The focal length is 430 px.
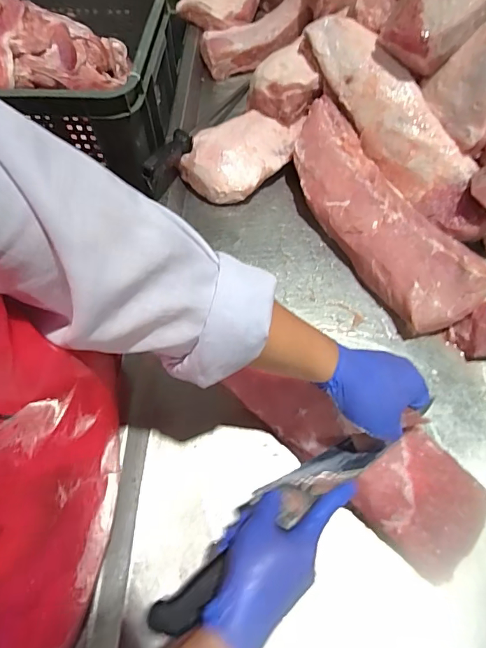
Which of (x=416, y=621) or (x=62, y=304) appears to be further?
(x=416, y=621)

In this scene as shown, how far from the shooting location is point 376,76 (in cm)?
66.1

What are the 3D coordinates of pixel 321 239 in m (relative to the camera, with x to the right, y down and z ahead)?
(0.130, -0.141, 0.703)

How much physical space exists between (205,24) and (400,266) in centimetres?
74.5

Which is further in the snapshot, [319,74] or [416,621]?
[319,74]

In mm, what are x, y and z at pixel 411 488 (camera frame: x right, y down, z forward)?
(178, 172, 476)

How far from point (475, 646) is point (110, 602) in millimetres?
376

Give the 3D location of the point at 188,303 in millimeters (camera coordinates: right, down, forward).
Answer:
(-43, -17, 338)

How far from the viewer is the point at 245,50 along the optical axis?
852mm

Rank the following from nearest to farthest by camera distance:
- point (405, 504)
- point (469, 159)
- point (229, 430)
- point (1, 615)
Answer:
point (1, 615) → point (405, 504) → point (229, 430) → point (469, 159)

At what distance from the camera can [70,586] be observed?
0.32 m

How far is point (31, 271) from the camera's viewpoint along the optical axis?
27.5cm

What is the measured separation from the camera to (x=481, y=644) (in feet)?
1.55

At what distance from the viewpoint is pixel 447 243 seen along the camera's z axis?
615 mm

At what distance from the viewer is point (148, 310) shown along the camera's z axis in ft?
1.09

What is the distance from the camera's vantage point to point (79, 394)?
34.7cm

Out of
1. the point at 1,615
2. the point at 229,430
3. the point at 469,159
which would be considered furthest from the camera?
the point at 469,159

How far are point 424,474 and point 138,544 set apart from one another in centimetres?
32.3

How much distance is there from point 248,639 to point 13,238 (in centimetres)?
33.5

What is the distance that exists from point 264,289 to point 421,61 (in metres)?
0.53

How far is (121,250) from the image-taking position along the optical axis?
0.29 m

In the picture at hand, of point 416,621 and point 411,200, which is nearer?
point 416,621

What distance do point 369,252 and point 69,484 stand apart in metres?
0.49
